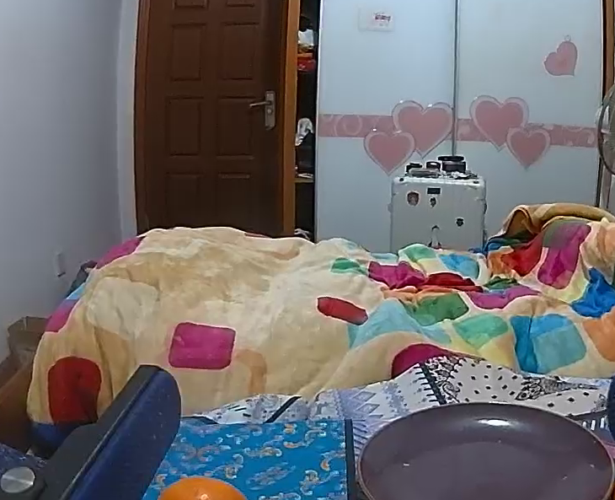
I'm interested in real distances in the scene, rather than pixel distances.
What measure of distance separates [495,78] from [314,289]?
1680 millimetres

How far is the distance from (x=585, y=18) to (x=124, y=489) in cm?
261.5

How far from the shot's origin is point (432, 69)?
2125 millimetres

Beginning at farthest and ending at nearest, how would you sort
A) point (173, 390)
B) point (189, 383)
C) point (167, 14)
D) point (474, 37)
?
point (167, 14) → point (474, 37) → point (189, 383) → point (173, 390)

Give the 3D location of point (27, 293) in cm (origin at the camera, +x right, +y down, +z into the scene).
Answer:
(-108.5, 17.7, 178.0)

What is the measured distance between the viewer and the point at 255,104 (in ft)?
8.915

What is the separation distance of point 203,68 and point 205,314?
2.236m

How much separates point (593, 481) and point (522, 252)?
983mm

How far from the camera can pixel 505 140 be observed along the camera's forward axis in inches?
85.46

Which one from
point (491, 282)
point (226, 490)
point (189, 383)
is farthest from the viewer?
point (491, 282)

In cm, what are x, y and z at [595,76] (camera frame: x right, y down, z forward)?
(134.8, -82.9, 208.9)

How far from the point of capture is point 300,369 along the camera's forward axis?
0.671m

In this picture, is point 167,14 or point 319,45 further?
point 167,14

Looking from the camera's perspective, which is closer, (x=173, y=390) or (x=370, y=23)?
(x=173, y=390)

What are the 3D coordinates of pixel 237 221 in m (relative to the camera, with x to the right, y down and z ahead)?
(-0.387, -0.156, 2.857)

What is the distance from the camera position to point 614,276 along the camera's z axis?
83.5 cm

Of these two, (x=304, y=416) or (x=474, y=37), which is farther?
(x=474, y=37)

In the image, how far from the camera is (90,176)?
7.935 feet

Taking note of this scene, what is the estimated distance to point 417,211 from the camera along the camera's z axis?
1898mm

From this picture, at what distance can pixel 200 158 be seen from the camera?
279.2cm

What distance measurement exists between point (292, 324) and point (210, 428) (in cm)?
30.8

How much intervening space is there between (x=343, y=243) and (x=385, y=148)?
3.518 ft

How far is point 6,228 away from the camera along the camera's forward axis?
1.621 meters
